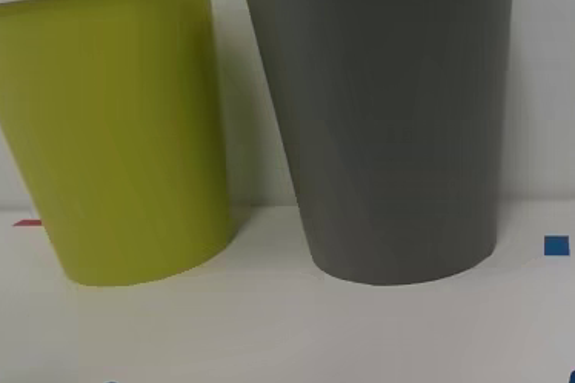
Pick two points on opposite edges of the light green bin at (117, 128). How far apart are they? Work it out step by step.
Actual span: about 16.4 cm
Edge pixels: (11, 146), (221, 127)
Apparent span = sqrt((221 - 11)^2 + (146 - 127)^2) = 211 px
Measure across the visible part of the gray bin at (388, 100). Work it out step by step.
Actual span: about 15.8 cm
Edge pixels: (281, 131), (502, 101)
Apparent span = sqrt((502 - 281)^2 + (131 - 101)^2) = 223 px
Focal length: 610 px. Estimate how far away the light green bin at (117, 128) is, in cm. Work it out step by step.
Distance = focal length * actual span / apparent span = 610 * 16.4 / 211 = 47.4 cm
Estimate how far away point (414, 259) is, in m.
0.432
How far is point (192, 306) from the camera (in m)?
0.449
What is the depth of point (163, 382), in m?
0.362
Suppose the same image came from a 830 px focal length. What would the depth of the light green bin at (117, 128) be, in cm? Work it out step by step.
Distance = focal length * actual span / apparent span = 830 * 16.4 / 211 = 64.5 cm
